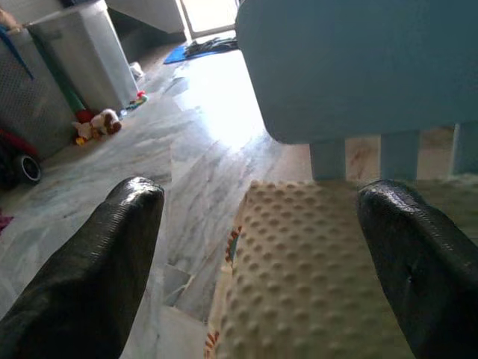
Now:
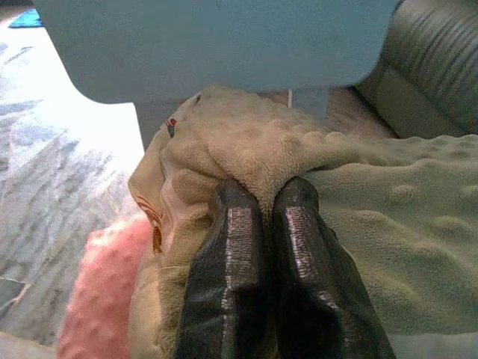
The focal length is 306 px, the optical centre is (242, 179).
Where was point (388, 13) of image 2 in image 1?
out of view
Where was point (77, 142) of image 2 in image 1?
[220, 158]
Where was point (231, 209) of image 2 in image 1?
moved
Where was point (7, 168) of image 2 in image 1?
[170, 180]
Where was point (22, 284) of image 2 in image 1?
[189, 275]
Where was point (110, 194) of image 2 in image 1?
hidden
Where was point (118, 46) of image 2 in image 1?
[303, 101]
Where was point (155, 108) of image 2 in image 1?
[325, 146]
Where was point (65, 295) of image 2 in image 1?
hidden
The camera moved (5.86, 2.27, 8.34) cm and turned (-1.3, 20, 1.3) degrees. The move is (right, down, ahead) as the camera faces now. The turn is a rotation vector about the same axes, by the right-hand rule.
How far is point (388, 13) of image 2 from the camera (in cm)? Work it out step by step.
Match in image 1: out of view, so can't triangulate
Depth by eye ≈ 31.9 cm
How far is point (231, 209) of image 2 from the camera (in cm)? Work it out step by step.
Match in image 1: it moved, so can't triangulate
Depth by eye ≈ 7.4 cm
